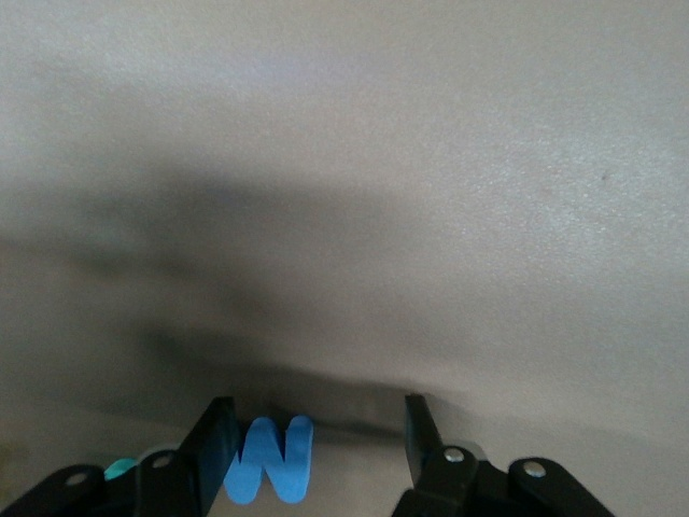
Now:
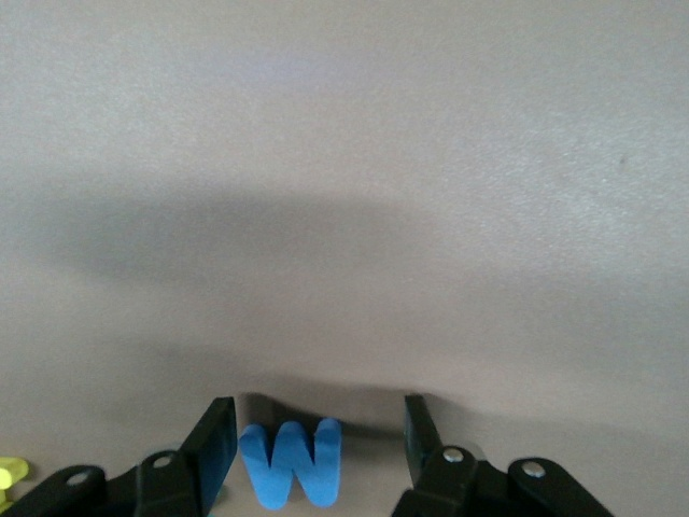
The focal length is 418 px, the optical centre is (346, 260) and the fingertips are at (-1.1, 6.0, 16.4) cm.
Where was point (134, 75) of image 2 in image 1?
[121, 60]
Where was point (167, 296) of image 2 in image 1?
[152, 285]
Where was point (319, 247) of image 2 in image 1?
[300, 245]
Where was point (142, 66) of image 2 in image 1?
[130, 50]
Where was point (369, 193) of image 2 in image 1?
[353, 193]
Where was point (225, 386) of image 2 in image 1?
[217, 380]
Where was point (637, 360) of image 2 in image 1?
[607, 374]
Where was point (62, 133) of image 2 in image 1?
[44, 113]
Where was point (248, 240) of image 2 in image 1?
[230, 234]
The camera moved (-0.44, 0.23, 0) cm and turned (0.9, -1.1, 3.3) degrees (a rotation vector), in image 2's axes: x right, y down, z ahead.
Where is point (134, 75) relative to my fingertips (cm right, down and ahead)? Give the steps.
In image 1: (121, 60)
Lens distortion: small
Without the rotation = (121, 60) rotated by (-0.9, 1.1, -3.3) degrees = (122, 83)
Parallax in x = 122 - 134 = -12 px
Pixels from centre = 122 - 346 = -224 px
Depth = (focal length * move right - pixels from centre * move ahead) / parallax = (418 * (-0.44) - (-224) * 0) / (-12) = (-183.92 - 0) / (-12) = -183.92 / (-12) = 15.3 cm
Right of the camera = (x - centre x) * depth / focal length = (134 - 346) * 15.3 / 418 = -7.8 cm
Down from the camera = (y - centre y) * depth / focal length = (75 - 260) * 15.3 / 418 = -6.8 cm
From the fingertips = (right, down, depth) - fingertips = (-7.8, -6.8, 15.3) - (-1.1, 6.0, 16.4) = (-6.7, -12.8, -1.1) cm
Between the fingers? no
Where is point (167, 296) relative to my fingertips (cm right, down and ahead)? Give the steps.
In image 1: (152, 285)
Lens distortion: small
Without the rotation = (152, 285) rotated by (-0.9, 1.1, -3.3) degrees = (163, 302)
Parallax in y = 302 - 296 = 6 px, too small to triangulate
Depth ≈ 15.8 cm
Right of the camera = (x - centre x) * depth / focal length = (167 - 346) * 15.8 / 418 = -6.8 cm
Down from the camera = (y - centre y) * depth / focal length = (296 - 260) * 15.8 / 418 = 1.4 cm
From the fingertips = (right, down, depth) - fingertips = (-6.8, 1.4, 15.8) - (-1.1, 6.0, 16.4) = (-5.7, -4.6, -0.6) cm
Between the fingers? no
